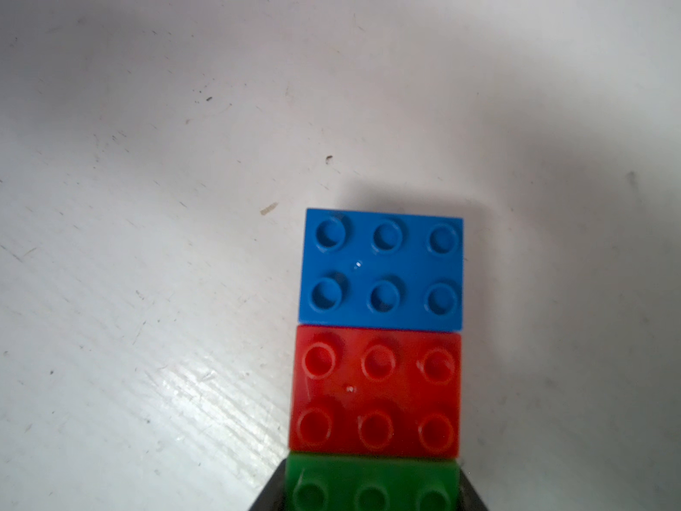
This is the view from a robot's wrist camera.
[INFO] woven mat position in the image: Not in the image
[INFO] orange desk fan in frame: N
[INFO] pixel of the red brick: (376, 387)
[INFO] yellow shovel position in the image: Can't see any yellow shovel
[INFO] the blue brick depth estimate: 8 centimeters
